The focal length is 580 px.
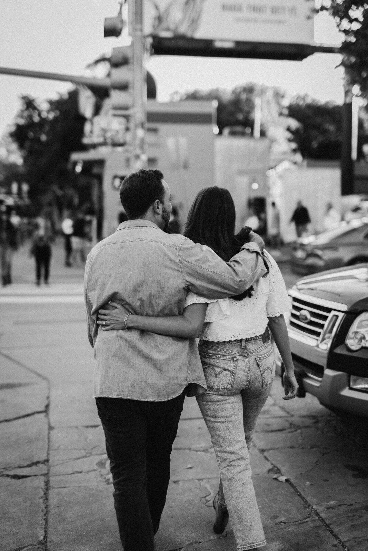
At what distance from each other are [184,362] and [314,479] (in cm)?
163

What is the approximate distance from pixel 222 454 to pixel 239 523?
11.5 inches

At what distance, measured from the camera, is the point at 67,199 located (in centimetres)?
4991

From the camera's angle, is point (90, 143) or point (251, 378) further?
point (90, 143)

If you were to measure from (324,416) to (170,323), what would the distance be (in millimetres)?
2796

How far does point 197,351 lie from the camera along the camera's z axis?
2.55 meters

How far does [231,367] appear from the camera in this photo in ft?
8.32

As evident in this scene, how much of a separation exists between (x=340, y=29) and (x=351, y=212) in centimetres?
1431

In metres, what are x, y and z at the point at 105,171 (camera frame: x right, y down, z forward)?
(-3.67, -4.90, 27.41)

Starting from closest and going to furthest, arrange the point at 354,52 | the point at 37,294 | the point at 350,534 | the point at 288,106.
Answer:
the point at 350,534 → the point at 354,52 → the point at 37,294 → the point at 288,106

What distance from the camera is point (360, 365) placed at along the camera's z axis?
348 centimetres

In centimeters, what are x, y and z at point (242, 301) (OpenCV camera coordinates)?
(26, 11, 260)

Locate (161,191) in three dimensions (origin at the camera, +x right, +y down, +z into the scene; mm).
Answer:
(-94, -358, 2479)

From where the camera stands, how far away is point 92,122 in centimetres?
2886

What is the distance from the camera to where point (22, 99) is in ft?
149

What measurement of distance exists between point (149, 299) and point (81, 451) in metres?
2.08

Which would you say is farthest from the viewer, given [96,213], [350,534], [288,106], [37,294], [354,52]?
[288,106]

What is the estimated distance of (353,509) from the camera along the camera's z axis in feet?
10.4

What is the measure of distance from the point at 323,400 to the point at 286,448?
60 cm

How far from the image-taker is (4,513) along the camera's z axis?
3.19 meters

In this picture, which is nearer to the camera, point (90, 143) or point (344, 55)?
point (344, 55)

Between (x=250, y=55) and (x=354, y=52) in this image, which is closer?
(x=354, y=52)

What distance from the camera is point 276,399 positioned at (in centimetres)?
517
